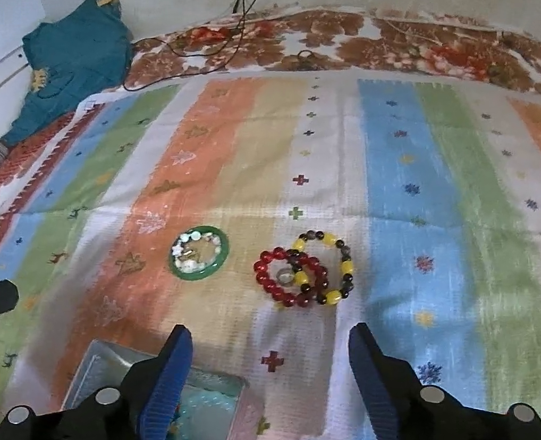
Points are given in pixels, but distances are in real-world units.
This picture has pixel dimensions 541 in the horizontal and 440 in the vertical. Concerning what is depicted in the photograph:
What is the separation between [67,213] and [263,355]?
1.295 feet

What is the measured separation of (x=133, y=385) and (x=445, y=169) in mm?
448

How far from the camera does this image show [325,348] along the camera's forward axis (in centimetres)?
26.7

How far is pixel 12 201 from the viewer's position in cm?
54.0

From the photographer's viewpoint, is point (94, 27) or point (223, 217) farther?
point (94, 27)

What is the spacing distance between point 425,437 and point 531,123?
68.6 centimetres

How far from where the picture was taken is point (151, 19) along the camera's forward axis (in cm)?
93.1

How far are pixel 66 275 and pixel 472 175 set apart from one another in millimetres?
572

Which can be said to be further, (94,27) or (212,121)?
(94,27)

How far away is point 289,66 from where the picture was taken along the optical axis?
70.4 centimetres

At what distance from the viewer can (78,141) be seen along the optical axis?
63.5 cm

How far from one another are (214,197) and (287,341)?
22.1cm

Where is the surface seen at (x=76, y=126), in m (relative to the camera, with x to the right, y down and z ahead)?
(-0.487, -0.247, 0.701)

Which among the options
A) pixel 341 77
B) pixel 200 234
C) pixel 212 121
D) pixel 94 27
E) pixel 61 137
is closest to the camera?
pixel 200 234

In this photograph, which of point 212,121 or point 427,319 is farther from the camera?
point 212,121

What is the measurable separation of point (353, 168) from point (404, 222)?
0.360 ft

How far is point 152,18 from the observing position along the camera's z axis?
92.7 centimetres

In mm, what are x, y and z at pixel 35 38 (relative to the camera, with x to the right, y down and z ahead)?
(-875, -715, 850)

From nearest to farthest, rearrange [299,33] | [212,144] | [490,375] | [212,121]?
[490,375] → [212,144] → [212,121] → [299,33]

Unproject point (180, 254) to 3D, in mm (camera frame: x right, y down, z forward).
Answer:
(-105, 39, 369)

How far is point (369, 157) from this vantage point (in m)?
0.437

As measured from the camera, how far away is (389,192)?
38.8 cm

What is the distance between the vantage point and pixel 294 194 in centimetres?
40.1
